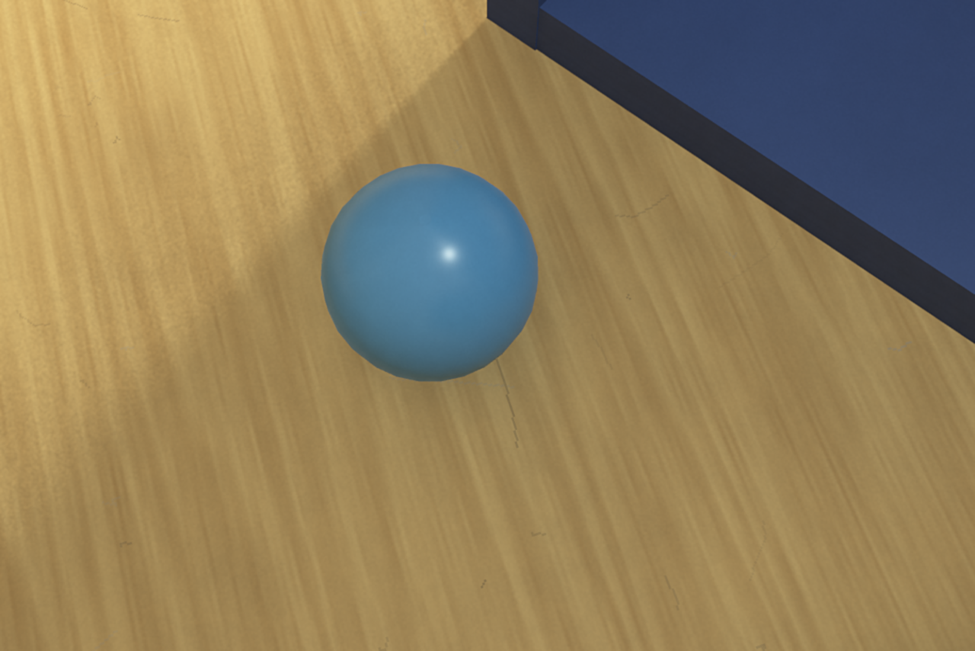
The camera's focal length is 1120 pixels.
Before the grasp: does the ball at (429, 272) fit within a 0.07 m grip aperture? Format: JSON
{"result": true}
